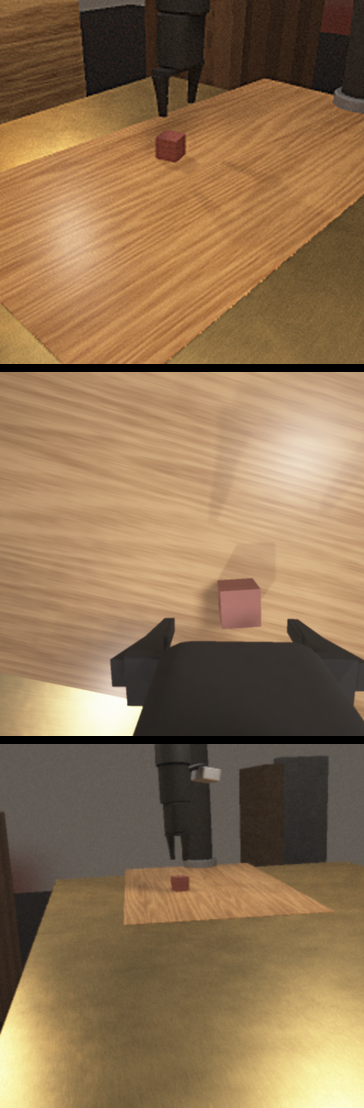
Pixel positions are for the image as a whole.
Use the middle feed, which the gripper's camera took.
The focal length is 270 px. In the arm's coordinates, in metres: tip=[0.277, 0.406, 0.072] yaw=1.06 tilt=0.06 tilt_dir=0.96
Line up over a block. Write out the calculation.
Block: pixel (239, 603)
Spot straight below the gripper: (224, 605)
Error right in the picture ≈ 0.010 m
Error up in the picture ≈ 0.001 m
Picture right, in the arm's axes = (cos(yaw), sin(yaw)) = (cos(1.06), sin(1.06)) = (0.489, 0.872)
Picture up, in the arm's axes = (-sin(yaw), cos(yaw)) = (-0.872, 0.489)
Move = error right × picture right + error up × picture up = 0.010 × (0.489, 0.872) + 0.001 × (-0.872, 0.489) = (0.004, 0.009) m
Target = tip + move = (0.277, 0.406) + (0.004, 0.009) = (0.281, 0.415) m
Length of the move = √(0.004² + 0.009²) = 0.010 m
Already lined up (within 0.02 m)? 0.010 < 0.02, so yes
